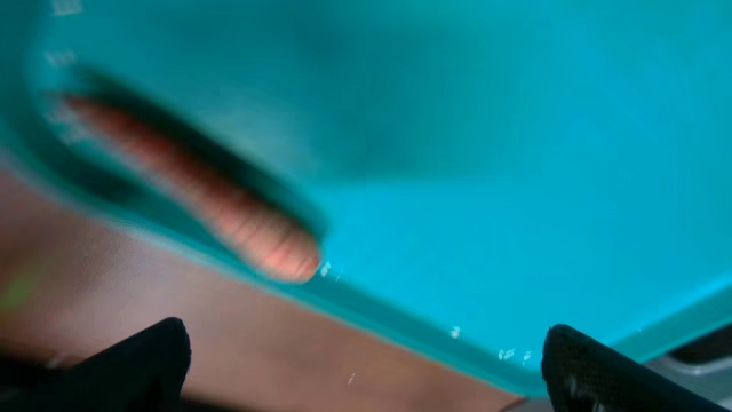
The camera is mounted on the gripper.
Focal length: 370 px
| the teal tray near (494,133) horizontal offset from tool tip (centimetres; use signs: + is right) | 6 |
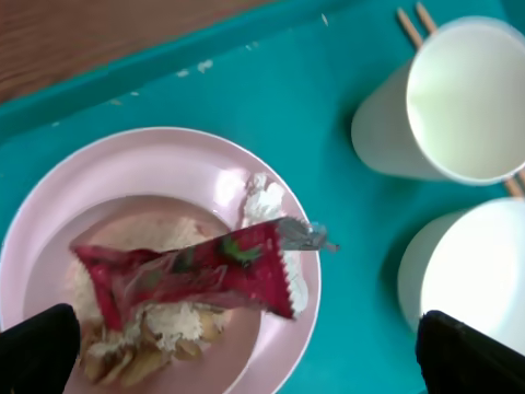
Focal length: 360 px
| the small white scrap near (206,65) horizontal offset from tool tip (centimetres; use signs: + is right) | -3 |
